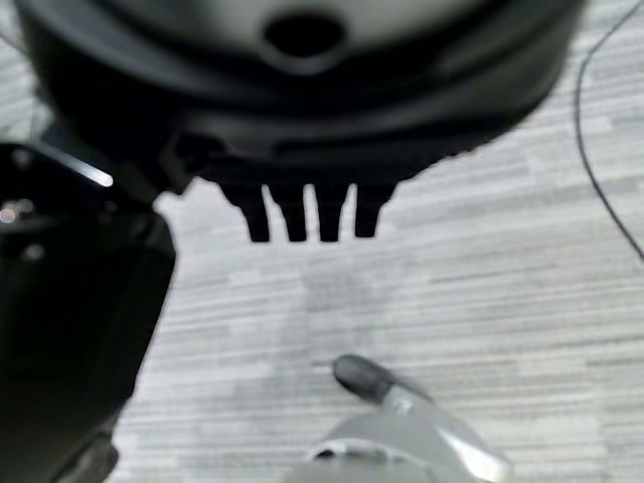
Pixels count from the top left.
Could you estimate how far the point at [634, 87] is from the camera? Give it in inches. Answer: 23.0 in
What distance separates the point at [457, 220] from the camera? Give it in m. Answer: 0.615 m
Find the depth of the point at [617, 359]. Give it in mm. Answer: 502 mm
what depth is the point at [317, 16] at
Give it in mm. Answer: 45 mm
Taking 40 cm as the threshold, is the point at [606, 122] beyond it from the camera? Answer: yes
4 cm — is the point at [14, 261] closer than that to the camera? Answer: no
